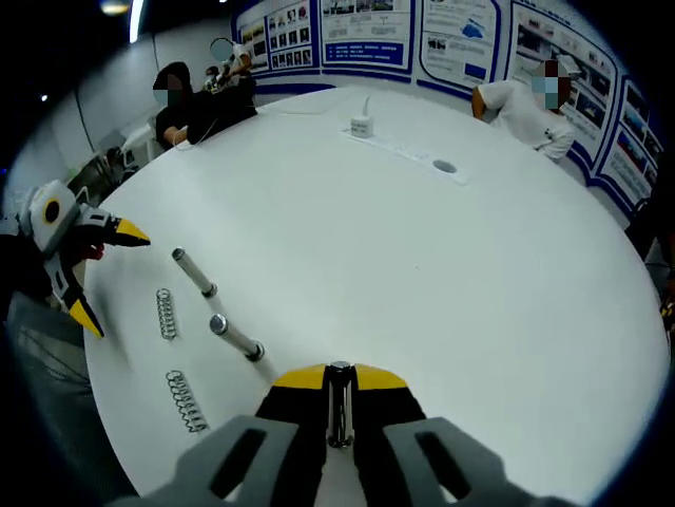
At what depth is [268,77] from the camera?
8.019 feet

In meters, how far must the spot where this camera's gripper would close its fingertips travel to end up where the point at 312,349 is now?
0.037

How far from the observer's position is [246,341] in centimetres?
12.8

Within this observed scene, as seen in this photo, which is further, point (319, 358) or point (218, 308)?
point (218, 308)

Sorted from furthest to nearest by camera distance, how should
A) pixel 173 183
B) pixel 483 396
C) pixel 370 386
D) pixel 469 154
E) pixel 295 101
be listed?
pixel 295 101 → pixel 469 154 → pixel 173 183 → pixel 483 396 → pixel 370 386

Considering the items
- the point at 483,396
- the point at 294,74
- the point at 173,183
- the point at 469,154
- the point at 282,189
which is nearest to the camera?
the point at 483,396

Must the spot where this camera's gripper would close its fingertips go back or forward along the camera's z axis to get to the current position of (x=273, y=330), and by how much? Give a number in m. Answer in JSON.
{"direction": "forward", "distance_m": 0.036}

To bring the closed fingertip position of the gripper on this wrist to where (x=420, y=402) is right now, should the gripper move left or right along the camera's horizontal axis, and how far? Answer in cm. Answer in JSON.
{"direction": "right", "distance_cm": 5.1}

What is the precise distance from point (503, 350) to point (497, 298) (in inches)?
2.02

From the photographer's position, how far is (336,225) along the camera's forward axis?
0.228m

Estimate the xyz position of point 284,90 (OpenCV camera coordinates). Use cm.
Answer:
(-83.6, -250.3, 248.4)

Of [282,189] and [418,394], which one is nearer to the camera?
[418,394]

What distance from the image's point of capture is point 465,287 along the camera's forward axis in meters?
0.180

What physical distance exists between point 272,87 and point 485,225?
372.8cm

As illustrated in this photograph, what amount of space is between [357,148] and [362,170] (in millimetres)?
79

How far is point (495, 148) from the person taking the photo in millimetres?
407

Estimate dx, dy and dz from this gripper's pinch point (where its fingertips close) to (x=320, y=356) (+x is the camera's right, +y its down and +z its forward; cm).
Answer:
(-1.9, 0.7, 2.4)

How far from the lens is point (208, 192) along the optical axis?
0.282 metres

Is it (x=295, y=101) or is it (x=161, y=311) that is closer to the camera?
(x=161, y=311)

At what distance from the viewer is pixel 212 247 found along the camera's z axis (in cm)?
21.5

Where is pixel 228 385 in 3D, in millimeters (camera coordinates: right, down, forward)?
(-84, 93, 132)

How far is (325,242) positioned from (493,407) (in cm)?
21.2

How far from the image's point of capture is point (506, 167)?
34.4 cm

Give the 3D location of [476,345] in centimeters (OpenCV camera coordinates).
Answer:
(10.9, 6.9, 14.7)

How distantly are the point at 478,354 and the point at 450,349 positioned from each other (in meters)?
0.026

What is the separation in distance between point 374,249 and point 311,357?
0.370 feet

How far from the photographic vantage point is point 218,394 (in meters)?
0.127
